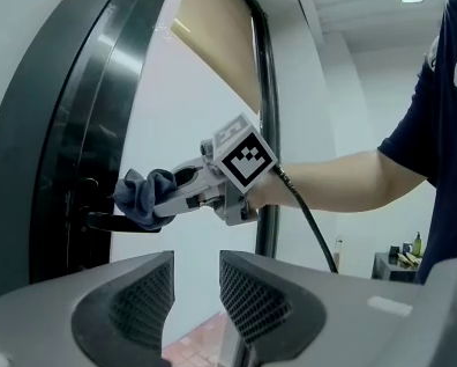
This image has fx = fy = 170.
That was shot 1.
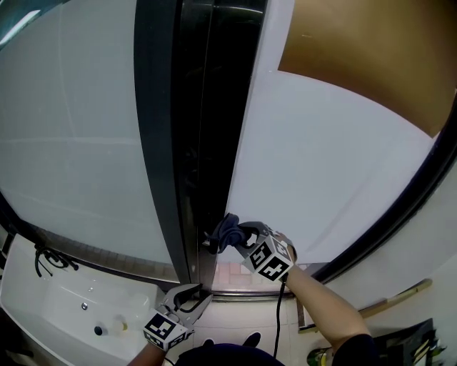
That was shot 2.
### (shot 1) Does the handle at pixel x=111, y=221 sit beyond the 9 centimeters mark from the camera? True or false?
true

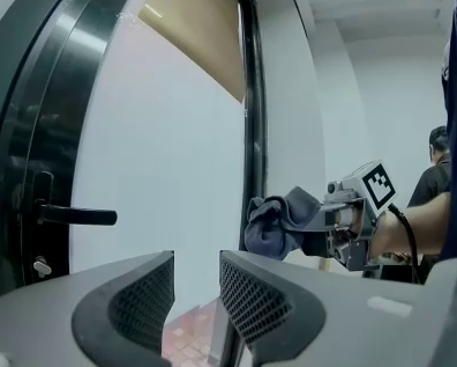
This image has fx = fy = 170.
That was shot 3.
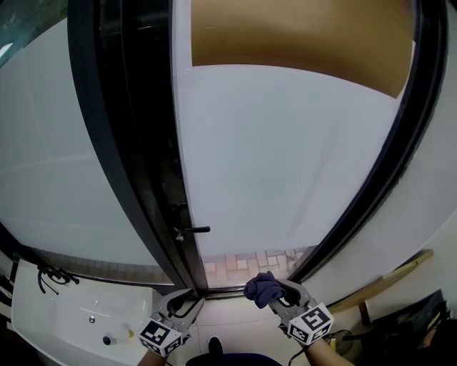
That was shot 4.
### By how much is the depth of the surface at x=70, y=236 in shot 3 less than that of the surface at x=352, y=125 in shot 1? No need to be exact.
98 centimeters

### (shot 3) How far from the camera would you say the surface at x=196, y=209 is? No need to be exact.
about 53 centimeters

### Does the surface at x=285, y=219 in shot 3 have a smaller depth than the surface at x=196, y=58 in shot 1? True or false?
true

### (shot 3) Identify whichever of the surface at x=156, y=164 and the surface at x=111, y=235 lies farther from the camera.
the surface at x=156, y=164

